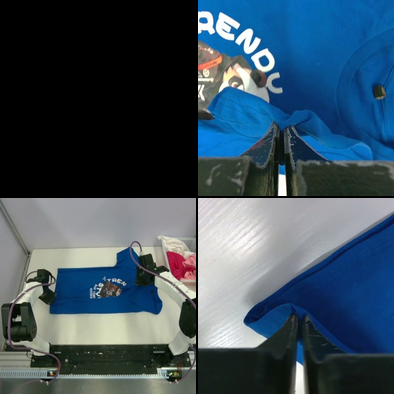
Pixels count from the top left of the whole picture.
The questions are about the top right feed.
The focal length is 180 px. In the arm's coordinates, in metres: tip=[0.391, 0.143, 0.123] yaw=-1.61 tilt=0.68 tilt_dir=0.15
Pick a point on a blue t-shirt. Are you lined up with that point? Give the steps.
Blue t-shirt: pixel (310, 45)
Going straight down, the gripper lands at: (294, 99)
Gap right in the picture ≈ 0.019 m
Gap up in the picture ≈ 0.073 m
Picture right, in the arm's axes = (cos(yaw), sin(yaw)) = (cos(-1.61), sin(-1.61)) = (-0.039, -0.999)
Picture up, in the arm's axes = (-sin(yaw), cos(yaw)) = (0.999, -0.039)
Move = gap right · picture right + gap up · picture up = 0.019 · (-0.039, -0.999) + 0.073 · (0.999, -0.039) = (0.072, -0.022) m
Target = tip + move = (0.391, 0.143) + (0.072, -0.022) = (0.463, 0.121) m
Distance to move = √(0.072² + (-0.022)²) = 0.075 m
Lined up (within 0.02 m)? 0.075 ≥ 0.02, so no
